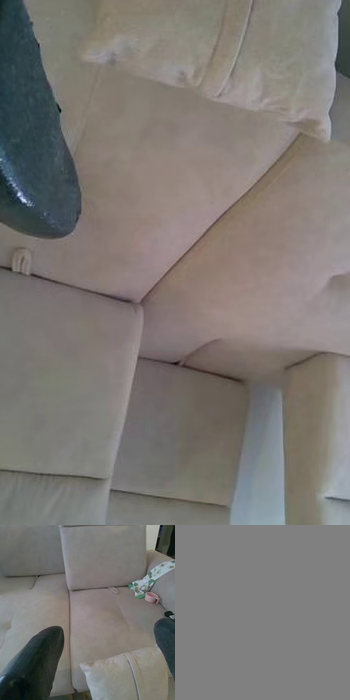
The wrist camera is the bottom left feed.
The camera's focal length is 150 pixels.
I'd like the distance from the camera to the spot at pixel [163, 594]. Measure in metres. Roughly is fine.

0.84 m

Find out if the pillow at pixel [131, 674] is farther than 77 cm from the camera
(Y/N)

N

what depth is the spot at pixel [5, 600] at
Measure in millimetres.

914 mm

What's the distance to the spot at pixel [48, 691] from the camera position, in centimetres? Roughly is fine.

8 cm

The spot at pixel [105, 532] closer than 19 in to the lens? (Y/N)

N

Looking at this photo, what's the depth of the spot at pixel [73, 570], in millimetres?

949 mm

